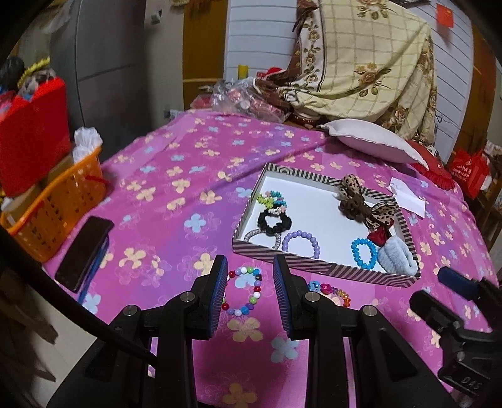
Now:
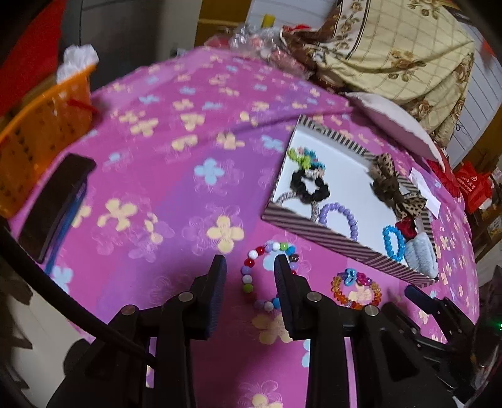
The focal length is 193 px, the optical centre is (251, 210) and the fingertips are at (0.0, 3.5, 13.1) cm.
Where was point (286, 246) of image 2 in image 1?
[252, 269]
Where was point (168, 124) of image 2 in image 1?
[163, 190]
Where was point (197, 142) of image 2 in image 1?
[185, 202]
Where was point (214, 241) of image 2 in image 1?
[198, 270]
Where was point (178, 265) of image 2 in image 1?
[174, 288]
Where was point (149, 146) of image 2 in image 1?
[151, 208]
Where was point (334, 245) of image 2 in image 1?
[296, 264]
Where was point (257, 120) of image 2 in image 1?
[231, 176]
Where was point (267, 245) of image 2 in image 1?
[236, 270]
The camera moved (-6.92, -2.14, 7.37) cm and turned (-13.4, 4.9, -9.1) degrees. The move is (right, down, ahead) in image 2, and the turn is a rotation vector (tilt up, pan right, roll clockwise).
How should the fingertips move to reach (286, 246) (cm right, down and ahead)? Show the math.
Match in image 1: (252, 269)
Lens distortion: small
Corrected for the turn = (252, 269) rotated by (13.4, -4.9, 9.1) degrees = (230, 221)
Parallax in x = 230 - 286 = -56 px
Pixels from centre = 230 - 251 = -21 px
Depth = (focal length · move right - pixels from centre · move ahead) / parallax = (193 · (-6.92) - (-21) · 7.37) / (-56) = (-1335.56 - (-154.77)) / (-56) = -1180.79 / (-56) = 21.1 cm
Right of the camera = (x - centre x) · depth / focal length = (286 - 251) · 21.1 / 193 = 3.8 cm
Down from the camera = (y - centre y) · depth / focal length = (246 - 210) · 21.1 / 193 = 3.9 cm
Offset = (right, down, depth) - fingertips = (3.8, 3.9, 21.1) - (0.0, 3.5, 13.1) = (3.8, 0.4, 8.0) cm
Would the fingertips close on that exact spot? no
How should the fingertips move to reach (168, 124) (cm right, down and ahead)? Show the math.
Match in image 1: (163, 190)
Lens distortion: too large to triangulate
Depth ≈ 26.4 cm
Right of the camera ≈ -13.2 cm
Down from the camera ≈ -13.7 cm
Offset = (right, down, depth) - fingertips = (-13.2, -13.7, 26.4) - (0.0, 3.5, 13.1) = (-13.2, -17.2, 13.3) cm
Would the fingertips close on that exact spot? no
